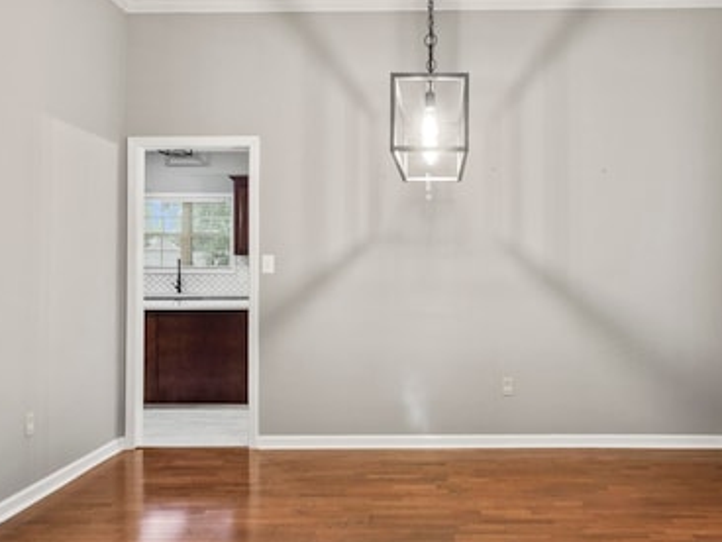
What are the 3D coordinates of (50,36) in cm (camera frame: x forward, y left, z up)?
(405, 170, 129)

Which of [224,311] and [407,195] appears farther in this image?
[224,311]

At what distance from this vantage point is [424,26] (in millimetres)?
4861

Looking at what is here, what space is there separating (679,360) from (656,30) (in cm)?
224

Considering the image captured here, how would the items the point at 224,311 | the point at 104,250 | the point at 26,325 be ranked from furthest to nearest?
the point at 224,311 > the point at 104,250 > the point at 26,325

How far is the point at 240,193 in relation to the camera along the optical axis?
283 inches

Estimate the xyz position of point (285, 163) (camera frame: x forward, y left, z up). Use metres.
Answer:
(4.96, 0.51, 0.73)

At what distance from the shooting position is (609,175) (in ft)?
15.7

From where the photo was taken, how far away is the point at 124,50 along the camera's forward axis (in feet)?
16.5

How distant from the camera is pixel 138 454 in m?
4.92

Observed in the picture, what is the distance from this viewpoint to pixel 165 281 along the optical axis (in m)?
7.62

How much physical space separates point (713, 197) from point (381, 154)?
2.27 meters

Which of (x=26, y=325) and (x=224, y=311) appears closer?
(x=26, y=325)

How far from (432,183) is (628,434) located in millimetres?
2151

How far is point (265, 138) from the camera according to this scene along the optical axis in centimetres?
497

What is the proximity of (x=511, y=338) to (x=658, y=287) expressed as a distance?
1.05 metres

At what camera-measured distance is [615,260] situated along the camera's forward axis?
4778 millimetres

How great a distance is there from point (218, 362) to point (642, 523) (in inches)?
153

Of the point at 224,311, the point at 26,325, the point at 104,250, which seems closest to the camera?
the point at 26,325

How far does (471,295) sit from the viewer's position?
487 cm

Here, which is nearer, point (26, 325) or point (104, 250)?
point (26, 325)

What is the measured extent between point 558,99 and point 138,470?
361 centimetres

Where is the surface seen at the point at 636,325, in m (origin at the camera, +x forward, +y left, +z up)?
(4.76, -1.86, -0.36)
